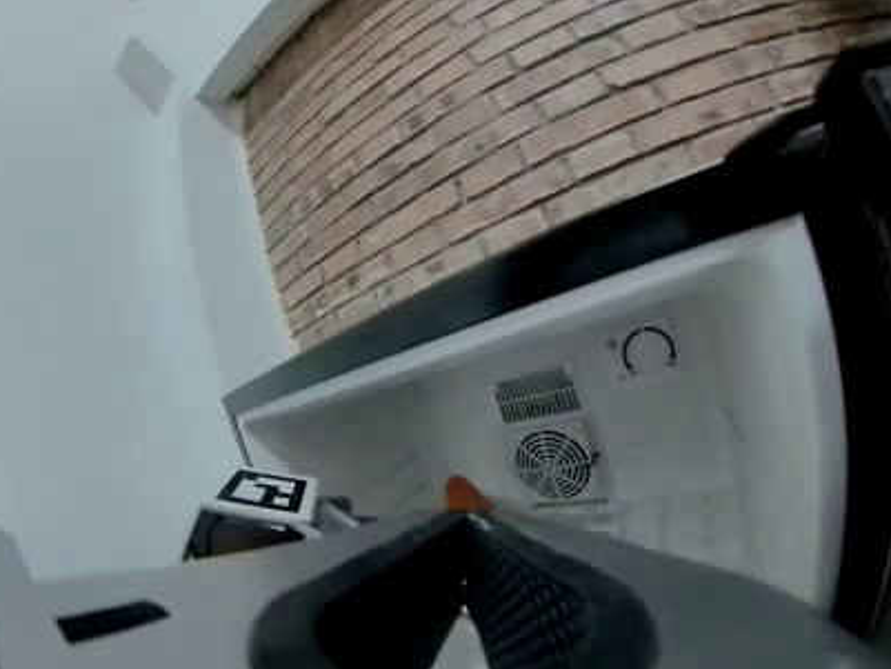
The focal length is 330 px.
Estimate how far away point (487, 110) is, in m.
0.52
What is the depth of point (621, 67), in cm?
42.4
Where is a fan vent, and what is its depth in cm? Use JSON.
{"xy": [552, 463], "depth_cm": 33.3}
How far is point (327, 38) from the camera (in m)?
0.64
